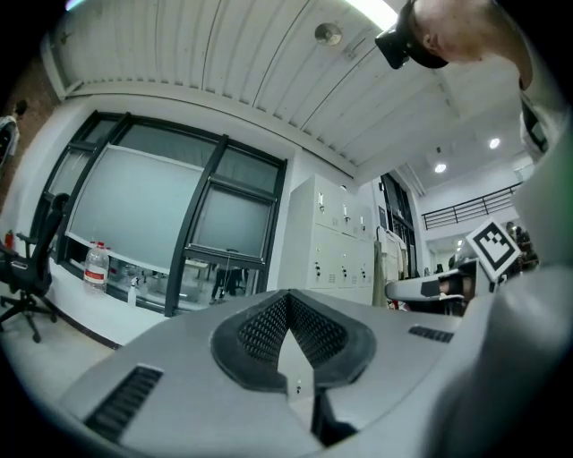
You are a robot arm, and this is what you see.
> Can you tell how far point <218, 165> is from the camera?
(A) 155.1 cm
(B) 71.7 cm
A
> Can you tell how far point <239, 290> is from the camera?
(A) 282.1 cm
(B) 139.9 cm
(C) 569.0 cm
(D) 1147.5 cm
B
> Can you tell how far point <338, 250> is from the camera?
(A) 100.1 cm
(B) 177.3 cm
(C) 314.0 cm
A
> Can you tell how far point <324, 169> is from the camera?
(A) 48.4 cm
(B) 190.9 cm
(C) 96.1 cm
B
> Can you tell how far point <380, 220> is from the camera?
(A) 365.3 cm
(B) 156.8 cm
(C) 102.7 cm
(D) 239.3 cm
D
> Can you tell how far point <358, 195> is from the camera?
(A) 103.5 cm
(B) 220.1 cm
B
